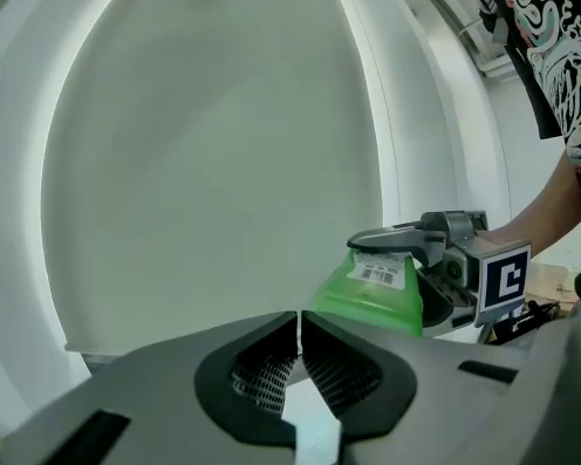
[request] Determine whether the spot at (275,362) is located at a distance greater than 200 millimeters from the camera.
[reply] No.
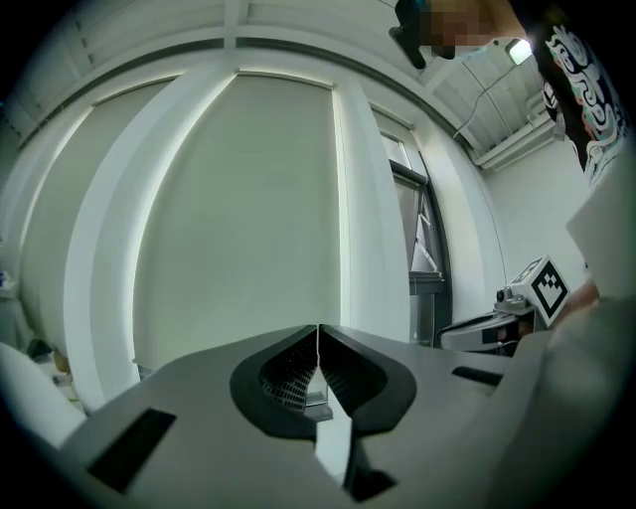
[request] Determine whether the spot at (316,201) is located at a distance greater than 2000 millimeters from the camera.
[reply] No.
